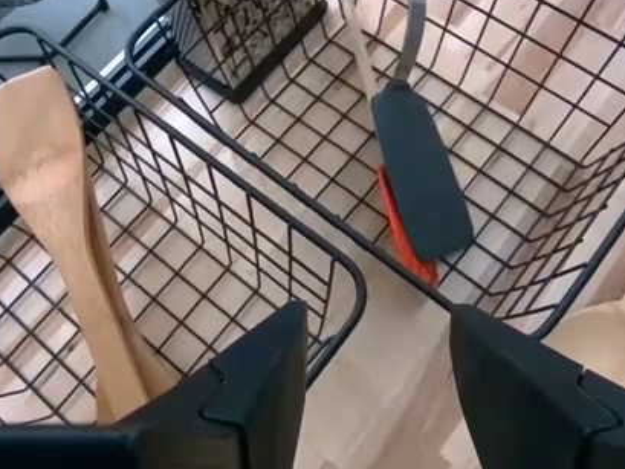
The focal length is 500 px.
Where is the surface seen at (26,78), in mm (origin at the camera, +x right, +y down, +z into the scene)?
(-179, -98, 318)

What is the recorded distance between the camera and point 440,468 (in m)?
0.32

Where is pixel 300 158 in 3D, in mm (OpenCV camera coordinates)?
(-9, -61, 400)

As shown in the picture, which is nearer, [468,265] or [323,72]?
[468,265]

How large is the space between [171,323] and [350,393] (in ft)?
0.46

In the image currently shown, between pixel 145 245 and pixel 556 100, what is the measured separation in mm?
348

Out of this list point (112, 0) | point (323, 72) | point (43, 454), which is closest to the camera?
point (43, 454)

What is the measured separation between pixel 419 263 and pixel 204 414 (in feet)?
0.89

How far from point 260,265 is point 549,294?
0.21 meters

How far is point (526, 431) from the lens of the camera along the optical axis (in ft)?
0.23

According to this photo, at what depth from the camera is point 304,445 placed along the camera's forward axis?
1.083 ft

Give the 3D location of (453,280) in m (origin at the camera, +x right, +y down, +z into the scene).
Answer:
(0.103, 0.033, 0.356)

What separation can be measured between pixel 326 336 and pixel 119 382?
0.455 feet

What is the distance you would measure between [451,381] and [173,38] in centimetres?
35.1

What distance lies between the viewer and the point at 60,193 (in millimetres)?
315

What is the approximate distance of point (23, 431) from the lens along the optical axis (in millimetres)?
36

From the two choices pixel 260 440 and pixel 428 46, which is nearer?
pixel 260 440

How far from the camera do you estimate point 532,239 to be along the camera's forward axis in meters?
0.36

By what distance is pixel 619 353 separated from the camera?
1.074 ft

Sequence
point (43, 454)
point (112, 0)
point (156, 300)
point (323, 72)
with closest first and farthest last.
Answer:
1. point (43, 454)
2. point (156, 300)
3. point (323, 72)
4. point (112, 0)

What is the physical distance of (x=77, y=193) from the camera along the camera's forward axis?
12.43 inches

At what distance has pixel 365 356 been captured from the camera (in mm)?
346

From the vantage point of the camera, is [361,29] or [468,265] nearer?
[468,265]
